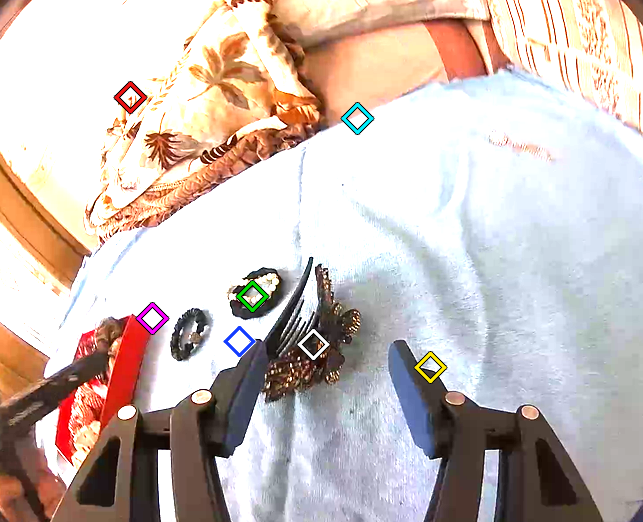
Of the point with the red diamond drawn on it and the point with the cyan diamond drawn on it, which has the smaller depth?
point with the cyan diamond drawn on it
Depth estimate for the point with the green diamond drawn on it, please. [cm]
24.2
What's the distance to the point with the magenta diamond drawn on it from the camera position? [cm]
31.1
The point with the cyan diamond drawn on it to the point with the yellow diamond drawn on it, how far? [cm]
41.0
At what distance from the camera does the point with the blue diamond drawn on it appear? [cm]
22.0
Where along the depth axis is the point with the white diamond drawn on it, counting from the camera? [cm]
15.4
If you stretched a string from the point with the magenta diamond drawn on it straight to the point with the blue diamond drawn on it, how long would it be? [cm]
18.4
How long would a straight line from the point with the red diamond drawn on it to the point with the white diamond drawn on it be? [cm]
89.5
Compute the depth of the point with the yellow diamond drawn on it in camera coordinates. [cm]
13.8
